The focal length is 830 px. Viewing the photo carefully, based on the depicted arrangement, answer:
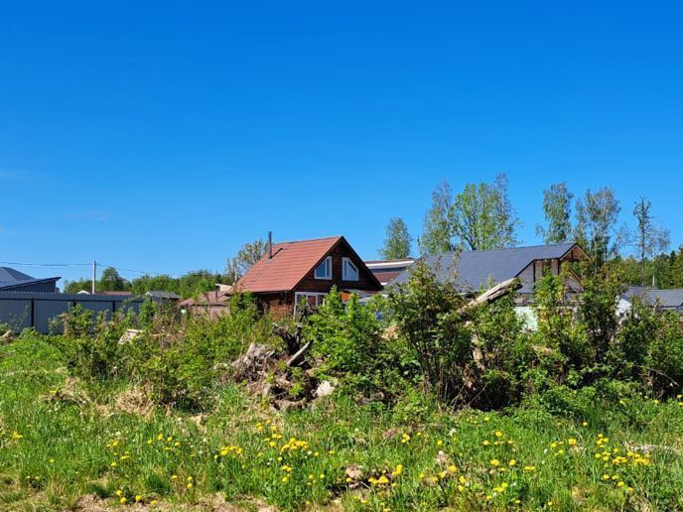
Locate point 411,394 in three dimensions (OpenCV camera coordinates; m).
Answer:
(0.78, 1.54, 9.23)

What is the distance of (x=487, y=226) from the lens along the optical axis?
6532 centimetres

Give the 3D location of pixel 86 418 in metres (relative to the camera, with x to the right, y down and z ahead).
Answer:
(-2.82, 1.80, 9.27)

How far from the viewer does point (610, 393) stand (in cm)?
931

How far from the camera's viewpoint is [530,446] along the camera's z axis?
293 inches

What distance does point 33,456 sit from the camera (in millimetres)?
7405

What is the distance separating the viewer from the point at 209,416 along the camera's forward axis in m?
9.30

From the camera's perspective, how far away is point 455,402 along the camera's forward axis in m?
9.62

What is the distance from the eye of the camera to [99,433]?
27.8 feet

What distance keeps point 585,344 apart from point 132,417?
5.27 metres

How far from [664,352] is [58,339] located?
816cm

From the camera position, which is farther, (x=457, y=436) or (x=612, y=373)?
(x=612, y=373)

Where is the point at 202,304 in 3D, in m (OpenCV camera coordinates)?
(-2.87, 0.99, 17.20)

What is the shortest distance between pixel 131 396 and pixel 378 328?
305 cm

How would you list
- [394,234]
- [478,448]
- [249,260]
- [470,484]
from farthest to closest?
[394,234] → [249,260] → [478,448] → [470,484]

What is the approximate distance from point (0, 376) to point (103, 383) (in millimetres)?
3221

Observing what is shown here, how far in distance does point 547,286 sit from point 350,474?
4.50 m

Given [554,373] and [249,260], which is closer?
[554,373]

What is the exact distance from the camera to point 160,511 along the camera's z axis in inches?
239

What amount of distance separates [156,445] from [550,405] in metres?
4.19

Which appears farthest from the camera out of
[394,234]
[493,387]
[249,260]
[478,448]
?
[394,234]

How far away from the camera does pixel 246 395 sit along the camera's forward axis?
10.2 metres

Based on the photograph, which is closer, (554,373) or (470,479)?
(470,479)
